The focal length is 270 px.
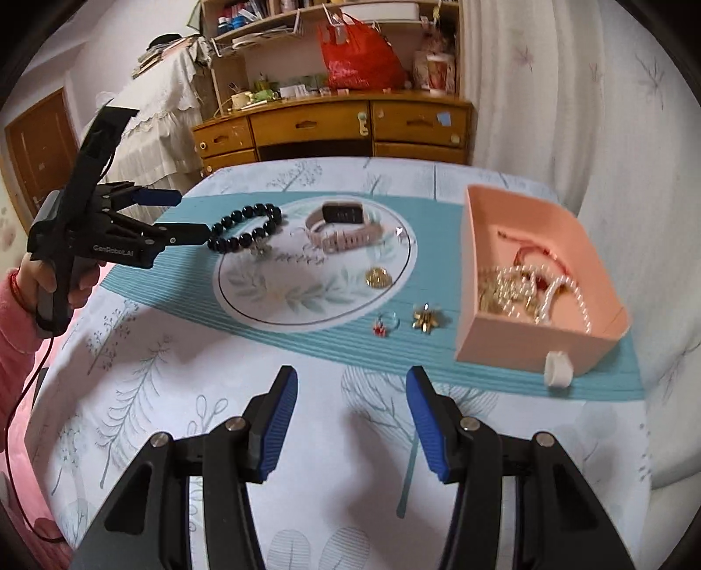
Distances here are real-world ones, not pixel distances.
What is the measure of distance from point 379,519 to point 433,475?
3.8 cm

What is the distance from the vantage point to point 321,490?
120mm

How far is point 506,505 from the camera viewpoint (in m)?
0.10

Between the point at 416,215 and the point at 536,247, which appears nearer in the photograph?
the point at 536,247

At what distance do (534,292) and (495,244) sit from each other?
0.07 meters

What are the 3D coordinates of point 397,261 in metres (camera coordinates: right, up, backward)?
(0.040, 0.036, -0.233)

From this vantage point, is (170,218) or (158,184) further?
(158,184)

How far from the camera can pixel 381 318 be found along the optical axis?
194mm

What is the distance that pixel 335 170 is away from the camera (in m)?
0.39

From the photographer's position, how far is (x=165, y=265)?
270 millimetres

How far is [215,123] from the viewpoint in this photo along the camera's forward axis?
86.7 centimetres

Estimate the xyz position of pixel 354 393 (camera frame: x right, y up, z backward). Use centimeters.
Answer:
(0.2, -5.6, -15.8)

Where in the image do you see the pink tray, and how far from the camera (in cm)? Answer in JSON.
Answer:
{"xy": [478, 219], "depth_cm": 25.5}

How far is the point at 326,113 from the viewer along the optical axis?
79.7 cm

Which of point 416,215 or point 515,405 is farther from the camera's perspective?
point 416,215

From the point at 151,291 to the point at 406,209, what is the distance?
0.31 metres

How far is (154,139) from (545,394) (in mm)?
1549

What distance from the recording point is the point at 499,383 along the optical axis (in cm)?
15.1
